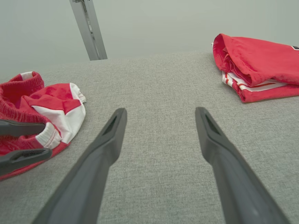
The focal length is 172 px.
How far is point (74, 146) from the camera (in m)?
0.21
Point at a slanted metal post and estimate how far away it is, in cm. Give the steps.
Position in the image: (85, 17)
Endpoints: (75, 19), (95, 14)
Span in pixels = √((95 − 75)² + (19 − 14)²) = 21 px
True span ≈ 8.0 cm
Depth = focal length × true span ÷ span in pixels = 172 × 8.0 ÷ 21 = 65.5 cm
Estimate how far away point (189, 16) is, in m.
0.66
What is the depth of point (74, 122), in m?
0.21
